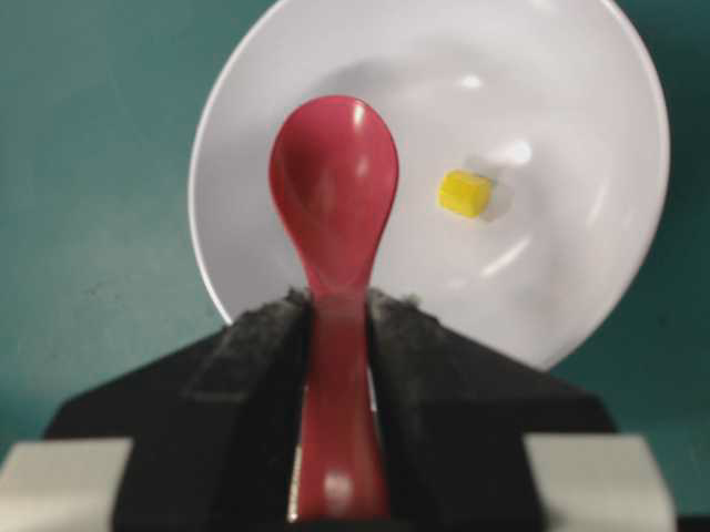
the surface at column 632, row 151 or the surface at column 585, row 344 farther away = surface at column 585, row 344
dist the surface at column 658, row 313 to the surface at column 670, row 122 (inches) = 2.6
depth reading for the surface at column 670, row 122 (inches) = 9.9
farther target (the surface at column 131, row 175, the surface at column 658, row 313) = surface at column 131, row 175
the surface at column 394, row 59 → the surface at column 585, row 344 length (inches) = 4.9
